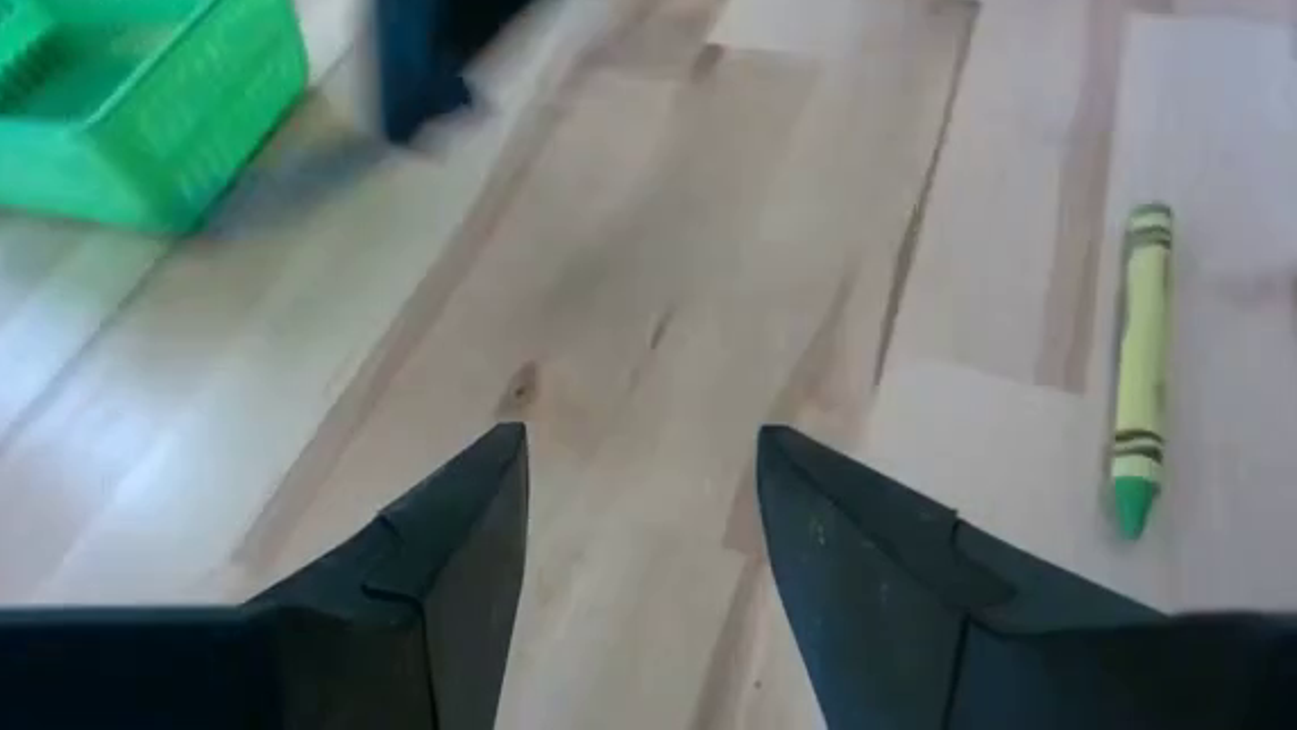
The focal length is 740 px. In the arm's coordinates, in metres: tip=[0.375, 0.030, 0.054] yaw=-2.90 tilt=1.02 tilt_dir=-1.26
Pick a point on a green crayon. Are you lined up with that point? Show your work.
Green crayon: pixel (1139, 370)
Spot straight below the gripper: (662, 594)
Offset right in the picture ≈ 0.112 m
Offset up in the picture ≈ 0.042 m
Picture right, in the arm's axes = (cos(yaw), sin(yaw)) = (cos(-2.90), sin(-2.90)) = (-0.971, -0.239)
Picture up, in the arm's axes = (-sin(yaw), cos(yaw)) = (0.239, -0.971)
Move = offset right * picture right + offset up * picture up = 0.112 * (-0.971, -0.239) + 0.042 * (0.239, -0.971) = (-0.099, -0.068) m
Target = tip + move = (0.375, 0.030) + (-0.099, -0.068) = (0.276, -0.038) m
Distance to move = sqrt((-0.099)^2 + (-0.068)^2) = 0.120 m
Lined up (within 0.02 m)? 0.120 >= 0.02, so no
